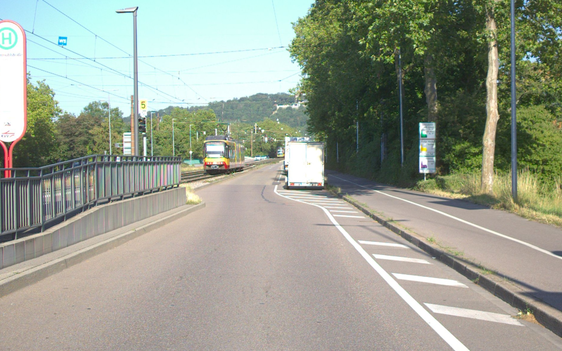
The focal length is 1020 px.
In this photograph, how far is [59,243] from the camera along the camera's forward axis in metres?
15.2

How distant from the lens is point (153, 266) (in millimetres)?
14782

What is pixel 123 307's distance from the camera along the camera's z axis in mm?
10644

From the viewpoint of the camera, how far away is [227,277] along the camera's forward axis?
13.6 metres

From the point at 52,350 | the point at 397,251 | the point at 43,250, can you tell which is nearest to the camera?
the point at 52,350

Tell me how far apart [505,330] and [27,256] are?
6.84 metres

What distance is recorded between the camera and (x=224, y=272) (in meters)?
14.1

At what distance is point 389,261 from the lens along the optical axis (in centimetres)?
1604

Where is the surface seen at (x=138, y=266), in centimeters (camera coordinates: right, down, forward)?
(-205, 131, 1472)

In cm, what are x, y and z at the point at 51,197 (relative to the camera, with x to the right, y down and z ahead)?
(-346, 32, 1542)

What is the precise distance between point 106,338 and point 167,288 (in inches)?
137

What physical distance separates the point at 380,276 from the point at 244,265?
2.21 meters

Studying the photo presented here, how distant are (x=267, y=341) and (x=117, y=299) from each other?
9.57ft

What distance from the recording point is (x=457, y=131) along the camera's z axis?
1878 inches

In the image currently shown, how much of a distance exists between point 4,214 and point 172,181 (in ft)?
50.6

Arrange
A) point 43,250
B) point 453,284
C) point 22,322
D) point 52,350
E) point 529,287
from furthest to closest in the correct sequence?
point 43,250
point 453,284
point 529,287
point 22,322
point 52,350

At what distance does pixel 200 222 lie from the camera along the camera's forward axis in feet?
82.3

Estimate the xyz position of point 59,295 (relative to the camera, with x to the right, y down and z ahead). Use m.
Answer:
(-2.49, 1.35, 11.51)

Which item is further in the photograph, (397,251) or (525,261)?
(397,251)

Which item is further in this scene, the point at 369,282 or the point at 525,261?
the point at 525,261

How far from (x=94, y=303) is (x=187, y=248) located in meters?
6.77

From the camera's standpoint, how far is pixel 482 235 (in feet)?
65.8

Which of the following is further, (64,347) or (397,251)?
(397,251)
